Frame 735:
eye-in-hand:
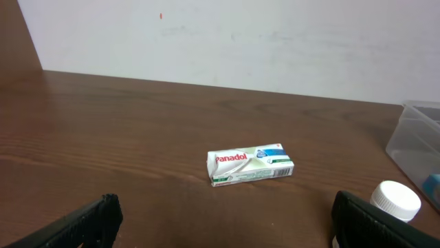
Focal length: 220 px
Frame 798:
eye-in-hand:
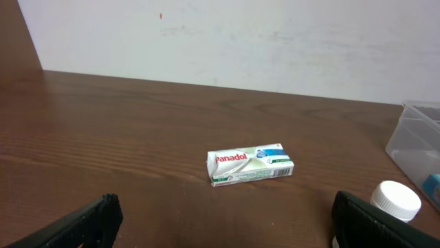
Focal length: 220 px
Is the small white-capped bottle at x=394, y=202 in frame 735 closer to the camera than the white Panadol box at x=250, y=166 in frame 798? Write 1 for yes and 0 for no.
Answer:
1
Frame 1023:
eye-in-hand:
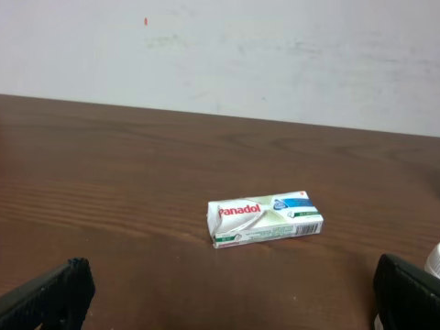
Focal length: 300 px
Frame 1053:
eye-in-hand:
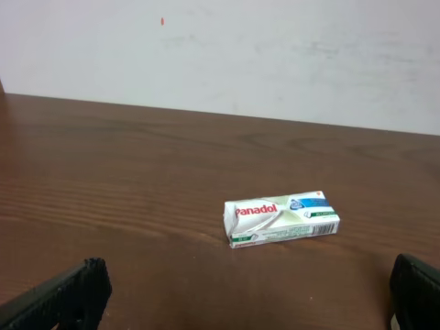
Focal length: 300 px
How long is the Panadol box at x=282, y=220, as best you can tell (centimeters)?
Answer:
12.5 centimeters
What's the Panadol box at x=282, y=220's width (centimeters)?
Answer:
5.0 centimeters
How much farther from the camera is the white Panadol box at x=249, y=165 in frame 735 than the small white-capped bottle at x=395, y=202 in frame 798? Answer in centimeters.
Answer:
14.5 centimeters
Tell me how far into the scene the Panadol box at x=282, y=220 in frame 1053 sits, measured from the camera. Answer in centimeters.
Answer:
31.6 centimeters
